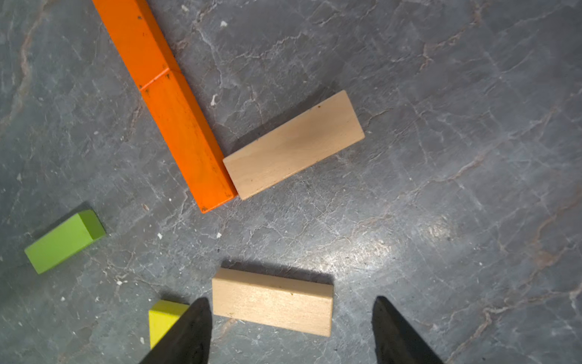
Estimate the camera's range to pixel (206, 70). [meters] ~0.180 m
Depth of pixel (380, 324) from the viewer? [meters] ~0.088 m
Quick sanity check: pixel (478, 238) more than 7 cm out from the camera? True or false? true
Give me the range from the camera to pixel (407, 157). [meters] ~0.163 m
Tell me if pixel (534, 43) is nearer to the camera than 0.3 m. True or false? true
